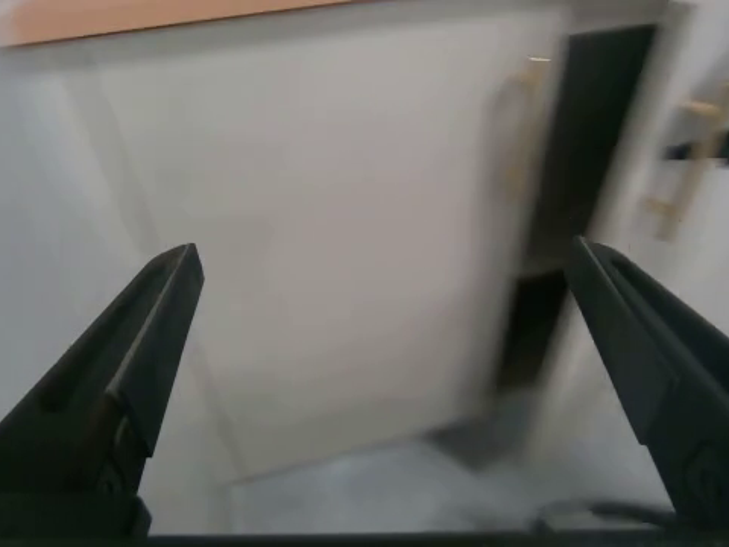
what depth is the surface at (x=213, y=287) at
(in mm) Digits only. 522
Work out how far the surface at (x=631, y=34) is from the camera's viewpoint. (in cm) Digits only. 45.3
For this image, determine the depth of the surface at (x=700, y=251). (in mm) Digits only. 709
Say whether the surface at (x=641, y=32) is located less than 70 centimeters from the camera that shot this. Yes.
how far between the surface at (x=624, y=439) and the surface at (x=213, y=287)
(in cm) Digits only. 83.5
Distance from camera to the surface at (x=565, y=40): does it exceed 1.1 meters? No.
